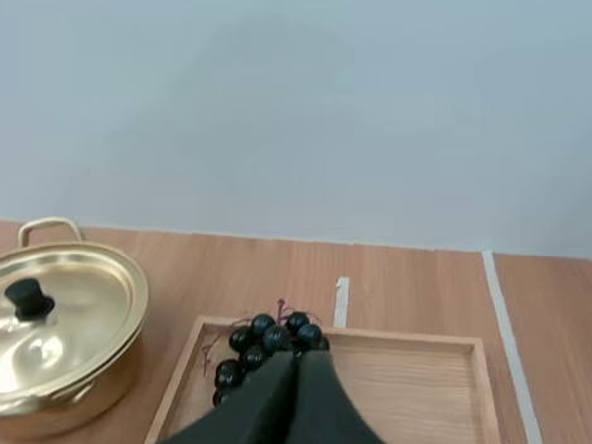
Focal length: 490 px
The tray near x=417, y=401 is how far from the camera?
The depth is 40.4 cm.
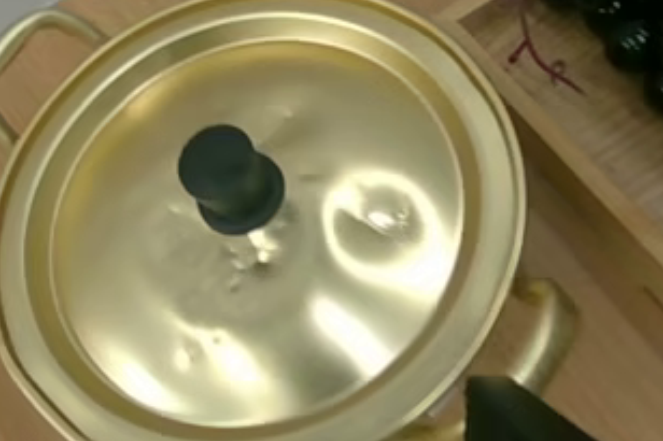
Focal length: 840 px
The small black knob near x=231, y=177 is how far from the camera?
The depth is 23.4 cm.
